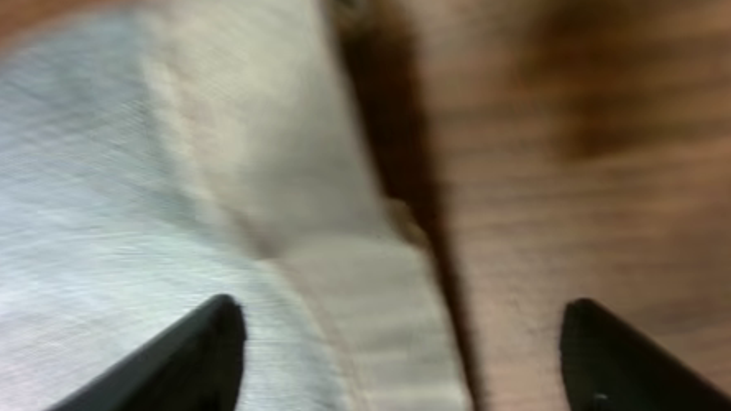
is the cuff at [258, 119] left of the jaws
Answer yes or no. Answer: yes
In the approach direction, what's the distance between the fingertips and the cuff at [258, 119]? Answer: 5.6 centimetres
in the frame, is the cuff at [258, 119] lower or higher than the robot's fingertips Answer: higher
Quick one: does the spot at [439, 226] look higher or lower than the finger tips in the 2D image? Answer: higher
